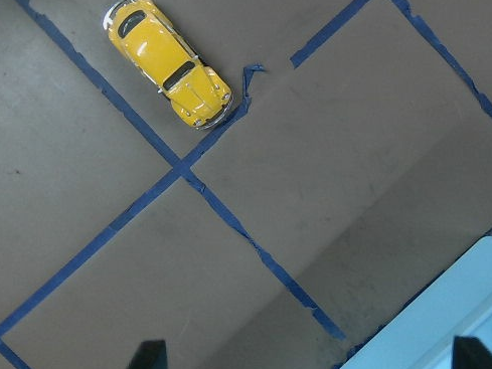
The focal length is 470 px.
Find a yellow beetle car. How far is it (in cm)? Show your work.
Pixel: (139, 29)
Edge pixels: (149, 78), (187, 44)
Size in pixels = √((187 − 149)² + (78 − 44)²) = 51 px
Actual size ≈ 4.2 cm
Depth = focal length × actual size / size in pixels = 470 × 4.2 / 51 = 38.7 cm
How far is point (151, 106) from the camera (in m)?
0.412
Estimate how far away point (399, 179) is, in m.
0.422
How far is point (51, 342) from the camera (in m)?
0.434
